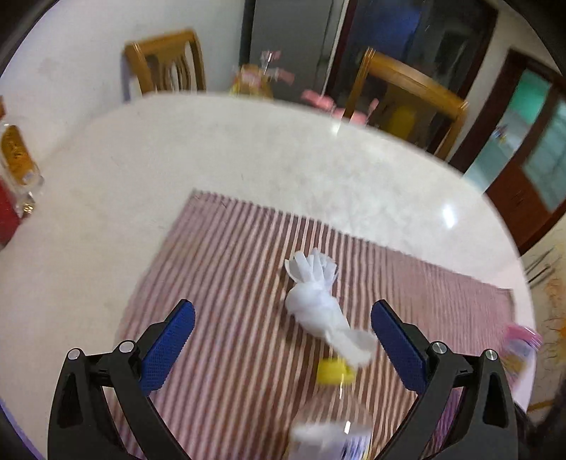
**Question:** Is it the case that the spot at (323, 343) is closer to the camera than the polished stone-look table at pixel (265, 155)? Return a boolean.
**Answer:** true

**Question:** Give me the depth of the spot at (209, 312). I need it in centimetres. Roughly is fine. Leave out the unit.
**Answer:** 18

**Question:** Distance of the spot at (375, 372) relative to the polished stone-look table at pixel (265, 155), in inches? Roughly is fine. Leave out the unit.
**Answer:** 13

